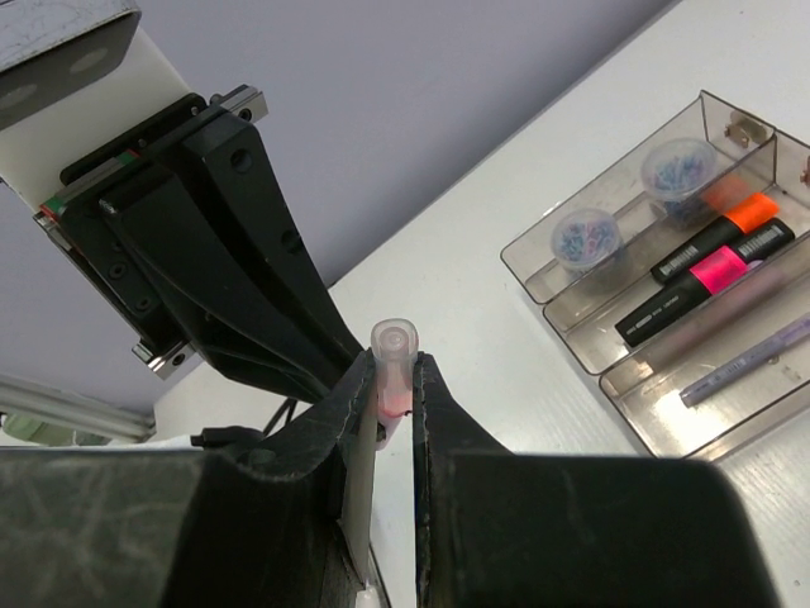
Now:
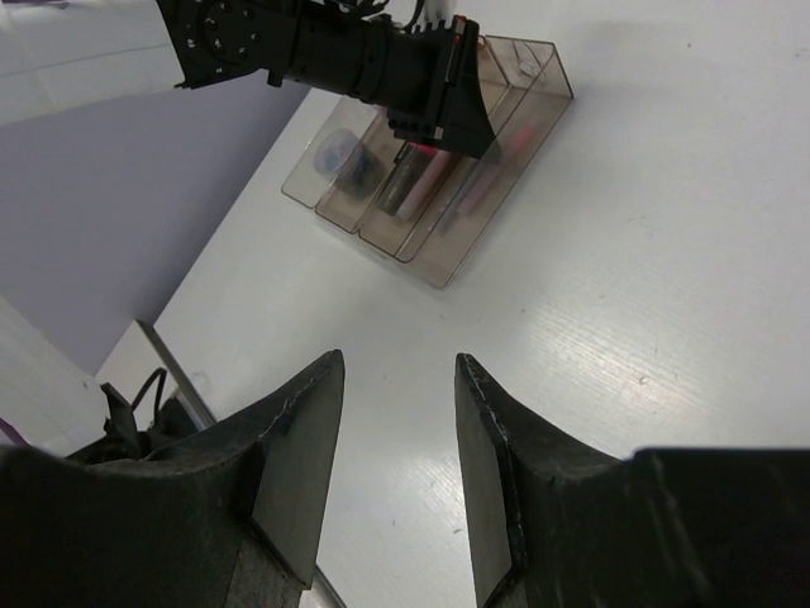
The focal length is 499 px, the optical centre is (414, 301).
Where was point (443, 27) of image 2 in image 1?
out of view
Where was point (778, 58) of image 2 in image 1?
out of view
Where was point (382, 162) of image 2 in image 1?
[633, 264]
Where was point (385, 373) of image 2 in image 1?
hidden
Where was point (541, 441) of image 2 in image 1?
on the gripper
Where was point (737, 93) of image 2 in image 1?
out of view
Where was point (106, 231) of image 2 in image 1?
hidden
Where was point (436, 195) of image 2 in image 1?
[699, 345]
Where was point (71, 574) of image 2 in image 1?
on the gripper
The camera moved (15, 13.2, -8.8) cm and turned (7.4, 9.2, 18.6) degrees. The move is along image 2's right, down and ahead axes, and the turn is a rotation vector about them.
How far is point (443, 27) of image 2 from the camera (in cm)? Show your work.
Match in image 1: out of view, so can't triangulate
Estimated depth ≈ 37.5 cm
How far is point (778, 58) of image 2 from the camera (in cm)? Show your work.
Match in image 1: out of view, so can't triangulate
Estimated depth ≈ 37.5 cm
